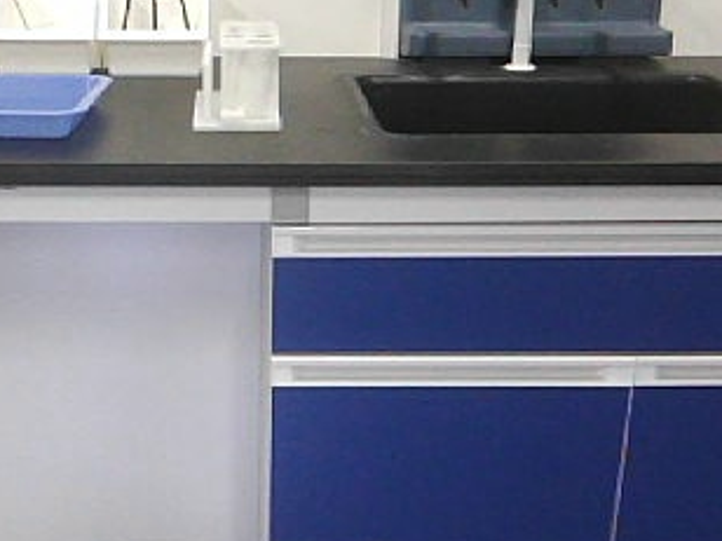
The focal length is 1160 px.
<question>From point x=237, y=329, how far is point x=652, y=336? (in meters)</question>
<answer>0.6 m</answer>
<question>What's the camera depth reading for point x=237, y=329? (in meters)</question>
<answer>1.6 m</answer>
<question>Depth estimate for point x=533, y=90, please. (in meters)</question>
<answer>1.7 m</answer>
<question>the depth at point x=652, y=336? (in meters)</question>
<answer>1.3 m</answer>
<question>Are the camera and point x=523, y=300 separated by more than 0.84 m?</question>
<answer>yes</answer>
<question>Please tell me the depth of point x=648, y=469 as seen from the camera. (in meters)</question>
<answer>1.3 m</answer>
